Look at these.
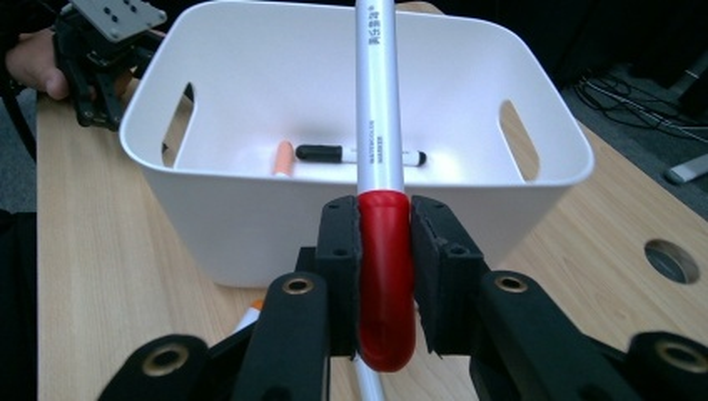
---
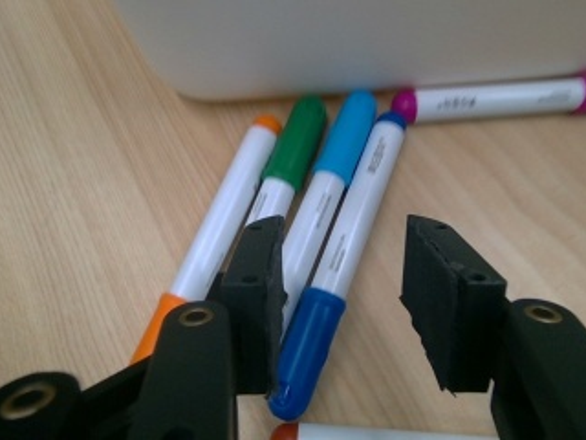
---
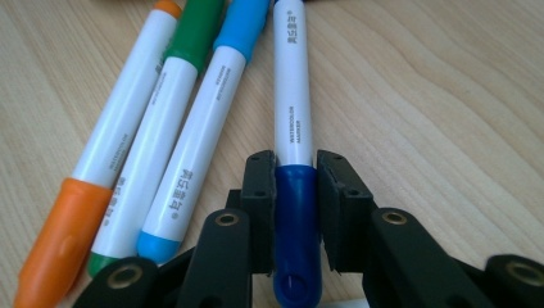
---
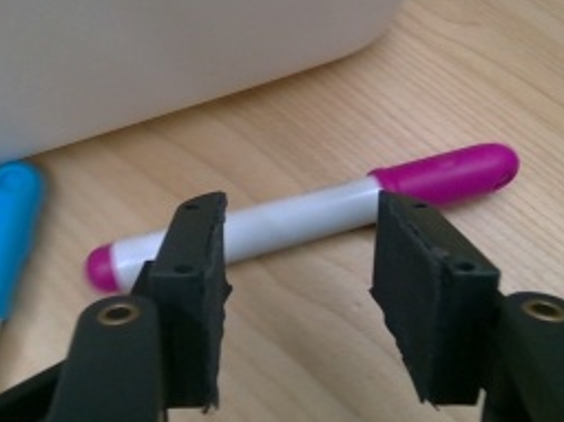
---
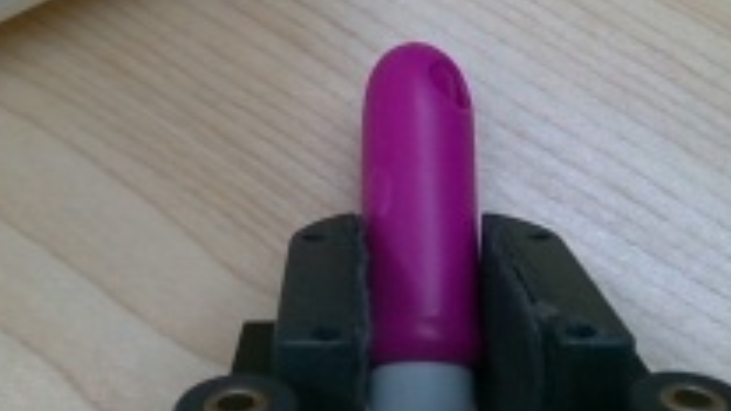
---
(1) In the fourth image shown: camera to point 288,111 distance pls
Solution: I'd say 7 inches.
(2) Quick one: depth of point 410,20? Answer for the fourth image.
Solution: Its depth is about 7 inches.
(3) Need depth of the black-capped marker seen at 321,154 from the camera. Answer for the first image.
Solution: That's 14 inches.
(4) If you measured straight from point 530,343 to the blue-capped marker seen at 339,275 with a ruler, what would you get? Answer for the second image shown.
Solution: Just about 4 inches.
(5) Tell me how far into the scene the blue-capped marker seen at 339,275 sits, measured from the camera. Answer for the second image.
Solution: 6 inches or so.
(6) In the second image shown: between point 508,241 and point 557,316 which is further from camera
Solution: I think point 508,241.
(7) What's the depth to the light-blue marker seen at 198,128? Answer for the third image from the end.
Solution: Approximately 4 inches.
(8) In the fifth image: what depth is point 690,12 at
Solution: Around 5 inches.
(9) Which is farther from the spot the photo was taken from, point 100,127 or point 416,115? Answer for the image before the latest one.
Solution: Point 416,115 is farther.
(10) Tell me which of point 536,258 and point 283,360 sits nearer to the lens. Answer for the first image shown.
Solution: Point 283,360 is nearer the lens.
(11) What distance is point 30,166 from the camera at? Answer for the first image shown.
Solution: Maybe 44 inches.
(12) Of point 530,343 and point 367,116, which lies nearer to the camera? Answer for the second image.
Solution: Closer: point 530,343
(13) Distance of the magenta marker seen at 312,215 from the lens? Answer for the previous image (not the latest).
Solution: That's 6 inches.
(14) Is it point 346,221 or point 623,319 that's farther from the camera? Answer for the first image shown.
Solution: That would be point 623,319.
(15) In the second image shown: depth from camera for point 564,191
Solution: Point 564,191 sits about 7 inches away.
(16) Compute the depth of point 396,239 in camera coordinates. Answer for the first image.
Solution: That's 4 inches.
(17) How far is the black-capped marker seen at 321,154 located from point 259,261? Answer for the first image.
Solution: The distance is about 6 inches.
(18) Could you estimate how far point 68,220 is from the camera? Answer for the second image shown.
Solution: Roughly 7 inches.
